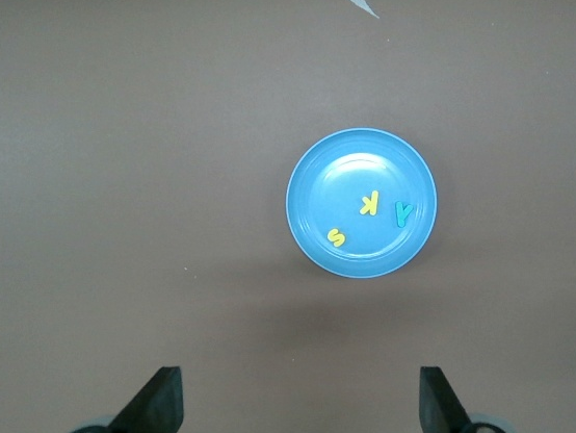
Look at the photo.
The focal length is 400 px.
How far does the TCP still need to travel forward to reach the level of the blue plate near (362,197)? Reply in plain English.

The along-axis distance from the fingertips to the blue plate near (362,197) works out to 387mm.

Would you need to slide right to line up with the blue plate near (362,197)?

yes

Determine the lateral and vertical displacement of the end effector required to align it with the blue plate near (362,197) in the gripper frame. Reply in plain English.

Aligning the claw with the blue plate near (362,197) in the gripper's frame takes 56mm right and 63mm up.

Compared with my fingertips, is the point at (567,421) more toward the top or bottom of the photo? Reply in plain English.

The point at (567,421) is nearer the bottom of the photo than the fingertips.

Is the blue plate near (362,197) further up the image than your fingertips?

Yes.

